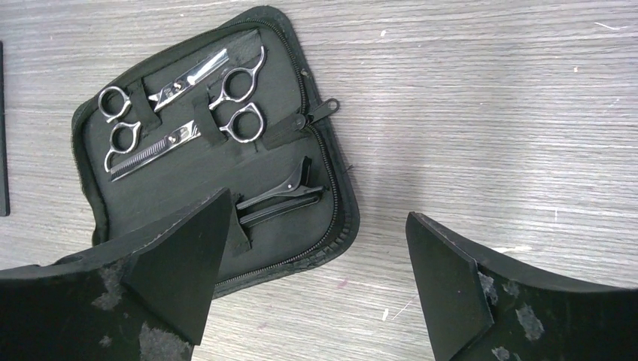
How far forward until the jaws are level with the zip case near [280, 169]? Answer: 74 millimeters
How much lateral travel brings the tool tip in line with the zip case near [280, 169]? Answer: left 26 millimeters
